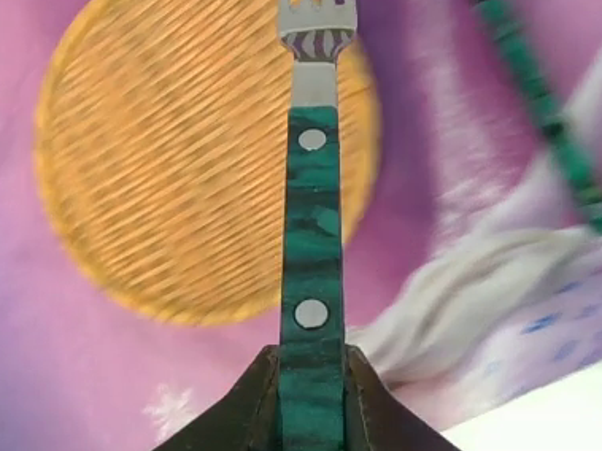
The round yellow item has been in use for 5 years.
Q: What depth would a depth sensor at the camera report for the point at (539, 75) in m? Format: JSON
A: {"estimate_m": 0.277}
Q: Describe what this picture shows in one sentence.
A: A dark gripper holds a metal utensil with a green handle above a pink and purple patterned cloth, with a round yellow ridged item, a pale bunched cloth and another long green item in the background.
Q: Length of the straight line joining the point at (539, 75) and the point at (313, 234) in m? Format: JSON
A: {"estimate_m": 0.195}
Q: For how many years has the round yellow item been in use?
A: It has been in use for 5 years.
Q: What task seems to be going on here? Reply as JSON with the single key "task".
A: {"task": "picking up or moving a green-handled utensil"}
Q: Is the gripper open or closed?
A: The gripper is closed on an object.
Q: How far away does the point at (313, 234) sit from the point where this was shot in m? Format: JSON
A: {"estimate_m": 0.125}
